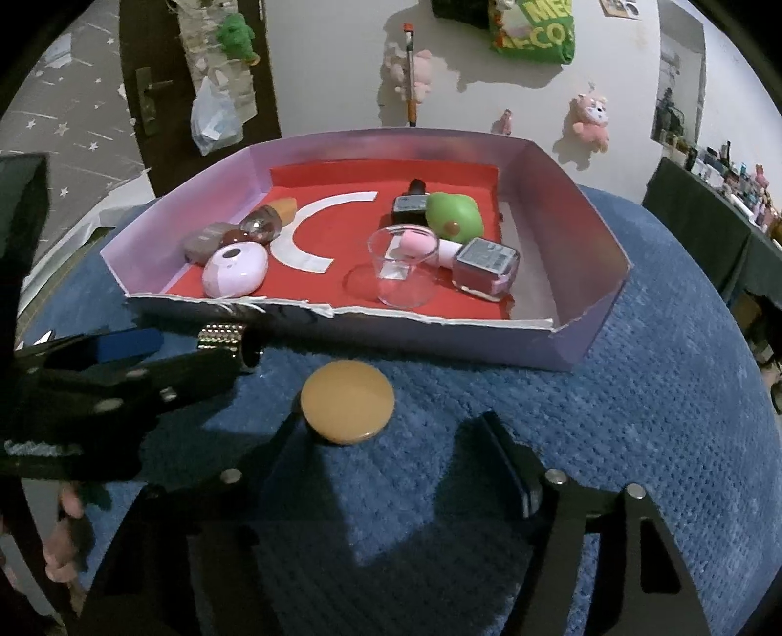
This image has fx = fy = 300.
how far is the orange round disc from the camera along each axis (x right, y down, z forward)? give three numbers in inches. (-0.7, 0.9, 4.8)
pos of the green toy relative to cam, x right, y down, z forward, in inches (1.5, -3.1, 6.9)
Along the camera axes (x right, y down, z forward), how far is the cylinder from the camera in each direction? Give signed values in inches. (-3.4, 0.0, 5.3)
